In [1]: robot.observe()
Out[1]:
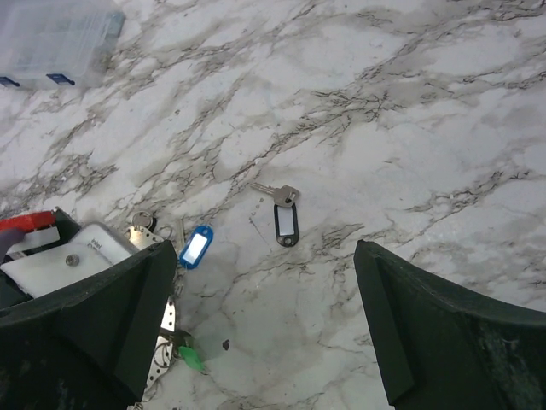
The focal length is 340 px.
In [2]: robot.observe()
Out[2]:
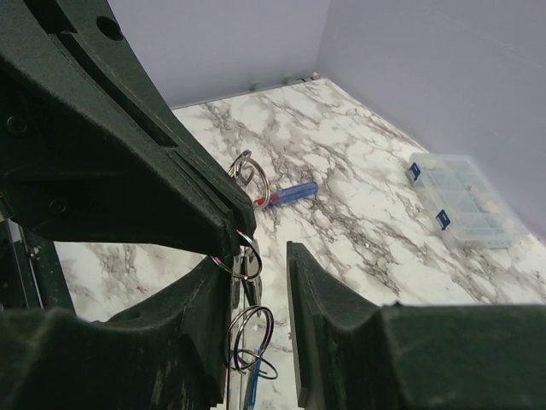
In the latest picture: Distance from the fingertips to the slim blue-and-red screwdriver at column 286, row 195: 16.0 in.
